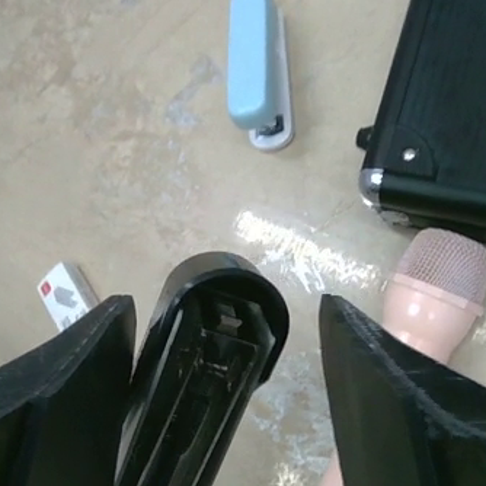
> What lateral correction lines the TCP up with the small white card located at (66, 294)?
left 11.6 centimetres
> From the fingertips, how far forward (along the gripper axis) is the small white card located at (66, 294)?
14.8 centimetres
